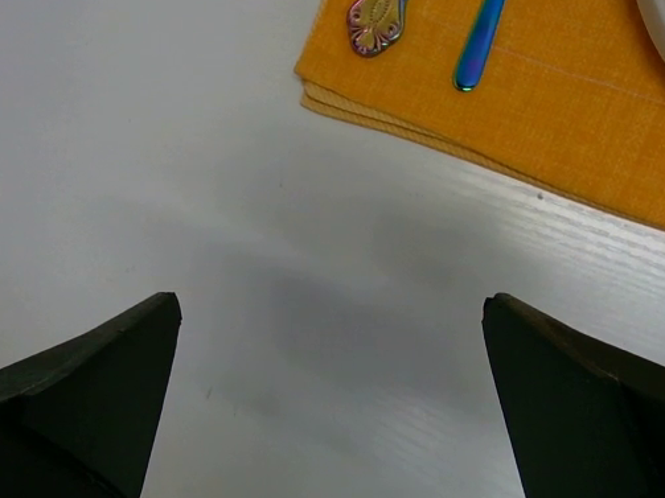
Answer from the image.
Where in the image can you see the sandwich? Not in frame
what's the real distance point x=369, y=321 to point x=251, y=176 3.5 in
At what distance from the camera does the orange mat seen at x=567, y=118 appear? 8.3 in
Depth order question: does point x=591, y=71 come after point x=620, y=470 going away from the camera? Yes
